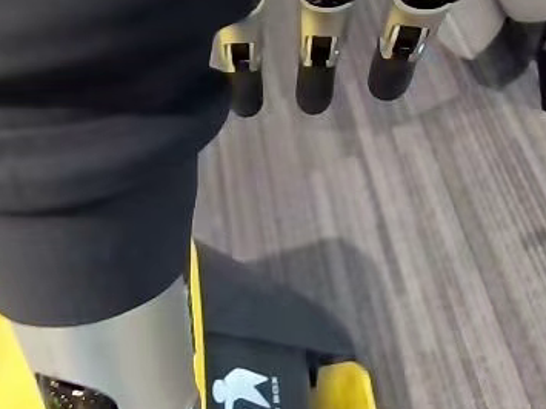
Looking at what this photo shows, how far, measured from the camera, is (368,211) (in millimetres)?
742

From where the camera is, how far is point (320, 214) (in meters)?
0.785

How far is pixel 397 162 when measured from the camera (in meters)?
0.745

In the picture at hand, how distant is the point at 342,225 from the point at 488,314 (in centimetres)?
24.4

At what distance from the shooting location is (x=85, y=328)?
66mm

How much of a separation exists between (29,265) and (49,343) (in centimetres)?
1.5

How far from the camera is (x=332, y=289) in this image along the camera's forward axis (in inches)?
28.64

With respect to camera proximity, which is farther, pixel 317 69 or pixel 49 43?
pixel 317 69

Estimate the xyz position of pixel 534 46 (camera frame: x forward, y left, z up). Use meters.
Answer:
(0.696, -0.381, 0.231)

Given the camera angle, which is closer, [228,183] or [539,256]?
[539,256]

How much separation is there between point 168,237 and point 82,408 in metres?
0.033

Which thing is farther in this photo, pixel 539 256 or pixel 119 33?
pixel 539 256

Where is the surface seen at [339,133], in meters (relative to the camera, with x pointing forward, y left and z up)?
(0.819, -0.116, 0.127)

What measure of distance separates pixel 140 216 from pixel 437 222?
26.42 inches

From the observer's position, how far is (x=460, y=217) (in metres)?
0.668

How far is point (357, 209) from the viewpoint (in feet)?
2.471

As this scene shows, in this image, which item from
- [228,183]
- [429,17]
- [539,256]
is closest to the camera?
[429,17]

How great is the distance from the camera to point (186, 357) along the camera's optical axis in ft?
0.272

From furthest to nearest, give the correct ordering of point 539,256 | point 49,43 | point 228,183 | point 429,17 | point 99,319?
point 228,183 → point 539,256 → point 429,17 → point 99,319 → point 49,43

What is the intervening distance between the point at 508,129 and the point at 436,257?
209mm

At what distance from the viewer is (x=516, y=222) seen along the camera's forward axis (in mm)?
632

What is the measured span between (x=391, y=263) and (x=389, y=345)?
0.380 feet

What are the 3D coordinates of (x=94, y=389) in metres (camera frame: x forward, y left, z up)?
(0.072, 0.028, -0.029)
